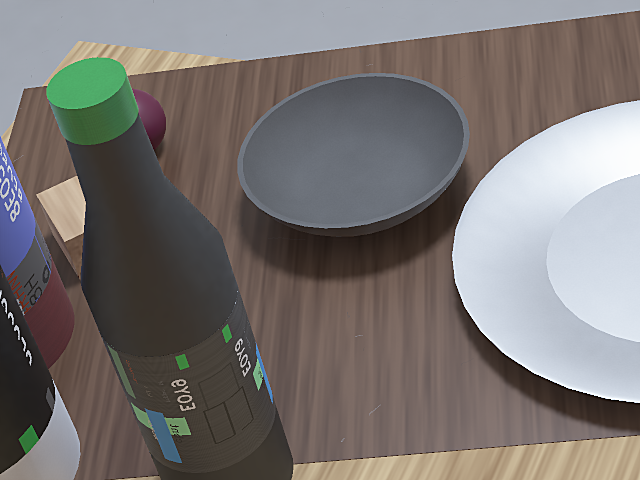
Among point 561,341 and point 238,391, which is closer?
point 238,391

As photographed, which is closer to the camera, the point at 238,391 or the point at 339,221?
the point at 238,391

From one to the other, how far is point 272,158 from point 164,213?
26.4cm

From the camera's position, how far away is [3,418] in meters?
0.697

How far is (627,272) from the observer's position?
2.548ft

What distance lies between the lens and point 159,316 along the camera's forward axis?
62.4 cm

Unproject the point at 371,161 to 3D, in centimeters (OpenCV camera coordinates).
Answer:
(2.8, -4.3, 87.3)

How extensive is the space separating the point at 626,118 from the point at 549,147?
44 mm

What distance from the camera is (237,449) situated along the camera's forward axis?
0.685m

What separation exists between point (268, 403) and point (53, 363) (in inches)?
6.42

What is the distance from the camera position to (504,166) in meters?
0.833

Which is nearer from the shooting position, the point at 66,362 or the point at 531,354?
the point at 531,354

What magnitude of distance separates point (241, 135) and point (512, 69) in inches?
6.29

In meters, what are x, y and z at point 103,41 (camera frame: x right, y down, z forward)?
(-0.329, -0.302, 2.432)

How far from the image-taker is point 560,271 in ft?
2.577

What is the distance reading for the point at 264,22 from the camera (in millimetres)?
2387

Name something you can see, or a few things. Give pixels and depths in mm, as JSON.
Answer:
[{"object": "bottle", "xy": [164, 294], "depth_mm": 620}]

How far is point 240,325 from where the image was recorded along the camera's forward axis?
2.160ft
